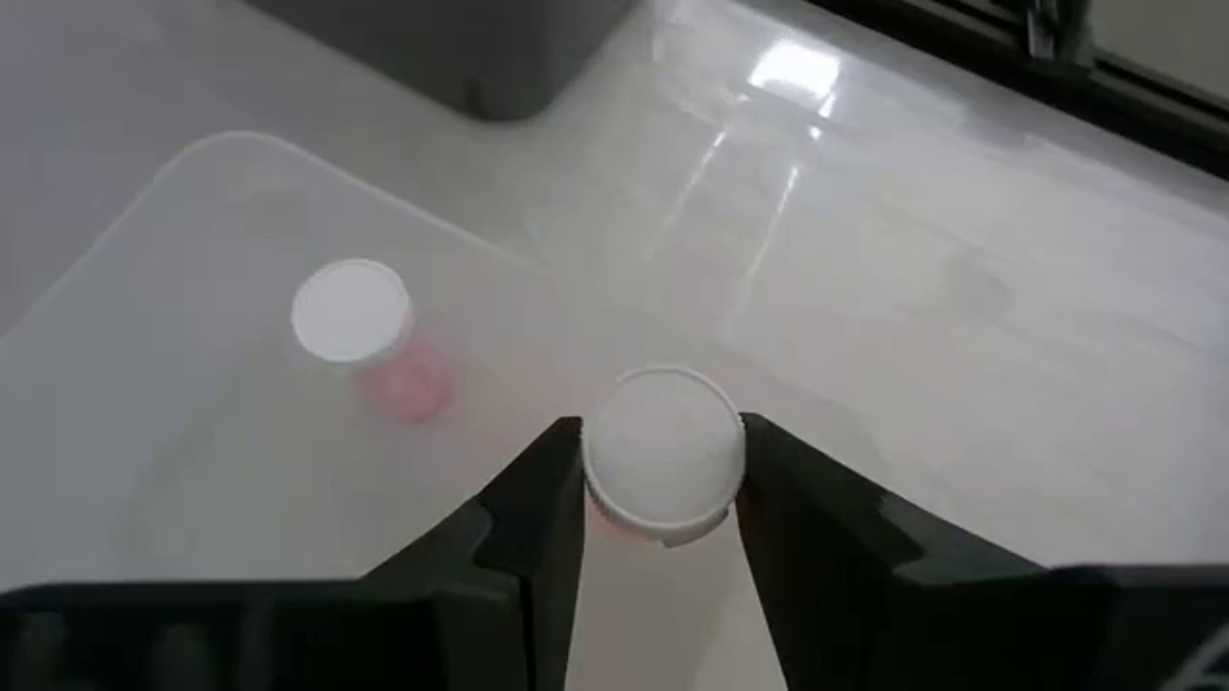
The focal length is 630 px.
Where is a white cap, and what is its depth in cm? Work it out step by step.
Pixel: (661, 452)
Edges: (662, 367), (662, 542)
Apparent size = 542 - 367 = 175 px
True size ~ 2.7 cm
Depth = focal length * true size / apparent size = 630 * 2.7 / 175 = 9.7 cm
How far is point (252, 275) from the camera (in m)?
0.217
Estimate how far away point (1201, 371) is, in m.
0.216
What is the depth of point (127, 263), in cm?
21.7
